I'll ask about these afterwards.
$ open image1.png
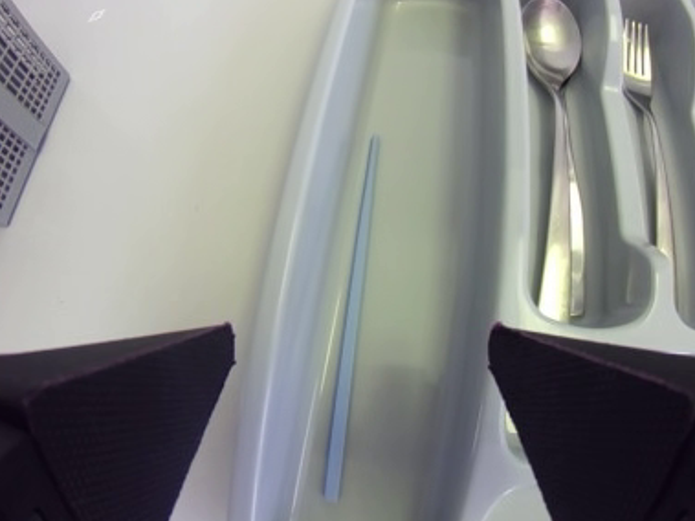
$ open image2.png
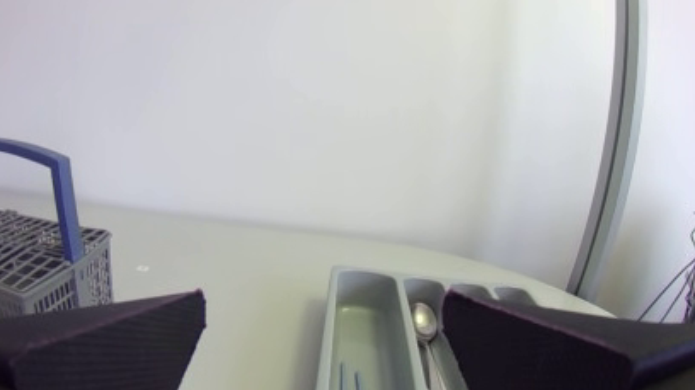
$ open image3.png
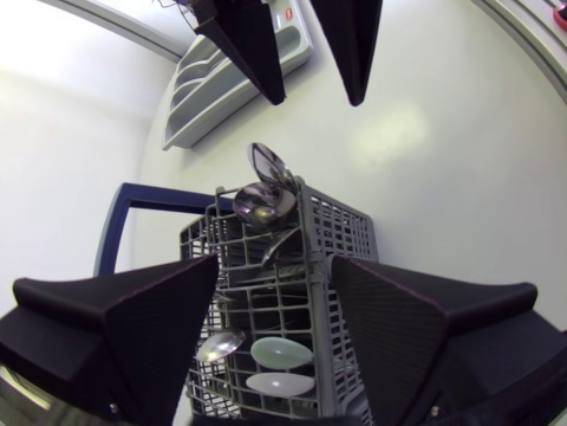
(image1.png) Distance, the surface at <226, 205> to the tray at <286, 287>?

Roughly 8.9 centimetres.

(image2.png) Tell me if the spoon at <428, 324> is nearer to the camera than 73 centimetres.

yep

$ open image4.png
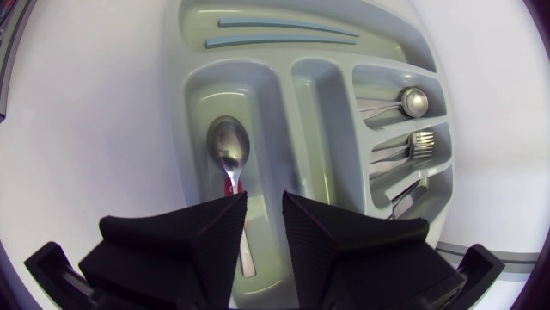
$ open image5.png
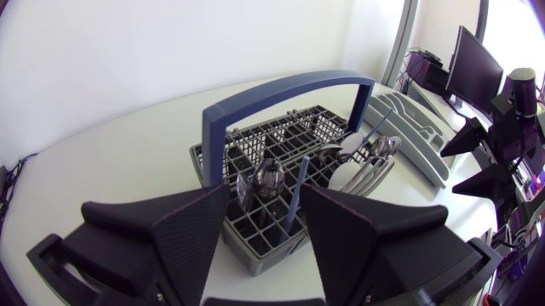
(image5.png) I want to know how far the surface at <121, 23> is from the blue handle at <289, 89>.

I'd say 47.2 centimetres.

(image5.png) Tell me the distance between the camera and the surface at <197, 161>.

Estimated at 20.0 centimetres.

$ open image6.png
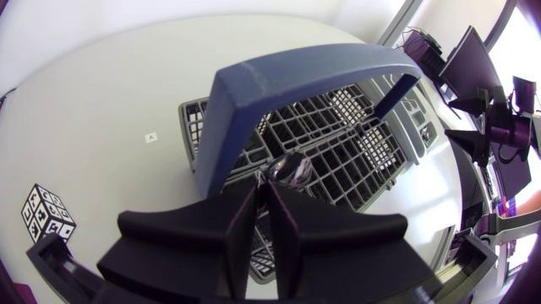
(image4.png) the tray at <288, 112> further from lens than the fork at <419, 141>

nope

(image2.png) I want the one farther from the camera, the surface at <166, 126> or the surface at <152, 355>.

It would be the surface at <166, 126>.

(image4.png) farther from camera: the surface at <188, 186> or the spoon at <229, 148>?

The spoon at <229, 148>, it's more distant.

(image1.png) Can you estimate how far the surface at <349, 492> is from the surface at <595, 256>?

Best guess: 15.5 centimetres.

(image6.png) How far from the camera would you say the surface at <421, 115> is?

Roughly 45.5 centimetres.

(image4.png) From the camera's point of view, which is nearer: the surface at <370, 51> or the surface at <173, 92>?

The surface at <173, 92>, it seems.

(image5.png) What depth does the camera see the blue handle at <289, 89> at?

Maybe 13.4 centimetres.

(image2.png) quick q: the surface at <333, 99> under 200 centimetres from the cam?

yep

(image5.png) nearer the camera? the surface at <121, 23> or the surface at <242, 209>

The surface at <242, 209> is nearer.

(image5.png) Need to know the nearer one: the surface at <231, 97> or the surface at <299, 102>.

It looks like the surface at <231, 97> is nearer.

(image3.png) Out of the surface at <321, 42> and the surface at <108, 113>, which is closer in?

The surface at <321, 42> is closest.

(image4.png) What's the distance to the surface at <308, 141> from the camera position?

Around 15.3 centimetres.

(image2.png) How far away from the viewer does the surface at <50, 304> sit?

22.4 centimetres, roughly.

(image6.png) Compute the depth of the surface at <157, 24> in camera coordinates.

That's 40.5 centimetres.

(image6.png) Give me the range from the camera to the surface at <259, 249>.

I'd estimate 10.3 centimetres.

